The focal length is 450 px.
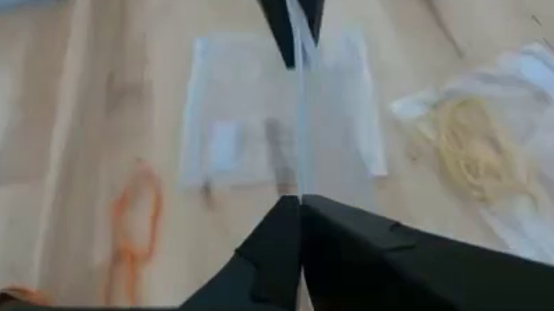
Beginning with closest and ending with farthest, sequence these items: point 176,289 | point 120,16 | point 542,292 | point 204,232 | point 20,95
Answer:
1. point 542,292
2. point 176,289
3. point 204,232
4. point 20,95
5. point 120,16

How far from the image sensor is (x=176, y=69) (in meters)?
0.406

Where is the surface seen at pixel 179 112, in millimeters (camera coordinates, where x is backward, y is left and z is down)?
(-377, 83, -37)

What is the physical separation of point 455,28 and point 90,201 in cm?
34.3

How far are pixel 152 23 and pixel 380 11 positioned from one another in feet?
0.733

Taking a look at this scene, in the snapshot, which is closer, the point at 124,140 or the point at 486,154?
the point at 486,154

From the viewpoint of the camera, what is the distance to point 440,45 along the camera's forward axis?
1.301ft

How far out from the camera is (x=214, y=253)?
12.05 inches

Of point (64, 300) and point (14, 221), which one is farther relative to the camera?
point (14, 221)

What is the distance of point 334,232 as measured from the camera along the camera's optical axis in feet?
0.277

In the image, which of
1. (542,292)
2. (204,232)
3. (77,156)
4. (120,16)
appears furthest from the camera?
(120,16)

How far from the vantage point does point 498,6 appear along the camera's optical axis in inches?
16.51

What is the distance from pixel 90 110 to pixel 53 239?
11.9cm

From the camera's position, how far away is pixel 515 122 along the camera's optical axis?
0.346 m

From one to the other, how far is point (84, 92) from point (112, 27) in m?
0.089

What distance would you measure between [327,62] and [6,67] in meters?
0.310

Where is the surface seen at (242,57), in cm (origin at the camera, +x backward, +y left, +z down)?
(-40.6, 3.2, -8.9)

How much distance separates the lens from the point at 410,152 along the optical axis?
1.111 feet

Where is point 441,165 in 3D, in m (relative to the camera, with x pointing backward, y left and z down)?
(-0.331, -0.118, 0.007)

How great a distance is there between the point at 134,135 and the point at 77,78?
0.322 feet

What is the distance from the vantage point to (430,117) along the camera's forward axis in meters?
0.354

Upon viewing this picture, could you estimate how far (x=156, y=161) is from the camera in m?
0.351

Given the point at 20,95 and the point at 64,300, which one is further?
the point at 20,95
